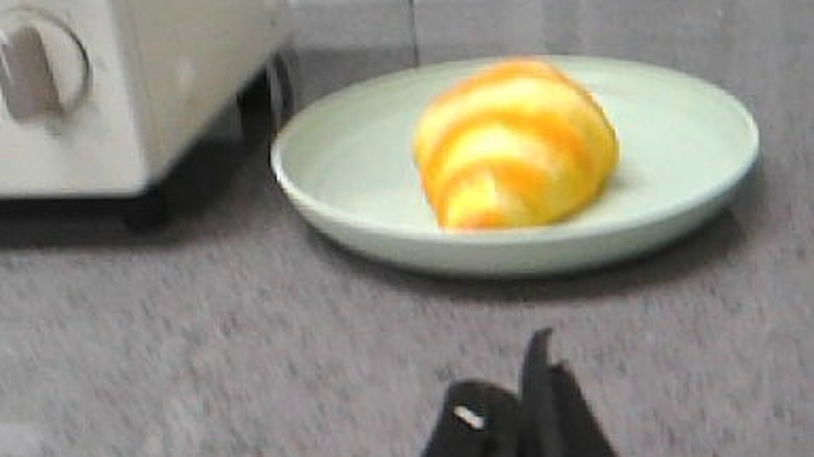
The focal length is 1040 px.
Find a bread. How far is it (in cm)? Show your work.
Position in the image: (516, 144)
Opposite edges: (426, 192), (598, 106)
Size in pixels = sqrt((598 - 426)^2 + (192 - 106)^2) = 192 px
Physical size ≈ 7.6 cm
Distance from the camera = focal length * physical size / size in pixels = 1040 * 7.6 / 192 = 41.2 cm
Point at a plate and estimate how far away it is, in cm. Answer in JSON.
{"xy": [343, 166], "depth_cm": 45.5}
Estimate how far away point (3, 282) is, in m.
0.39
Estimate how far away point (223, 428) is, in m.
0.30
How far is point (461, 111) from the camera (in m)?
0.41
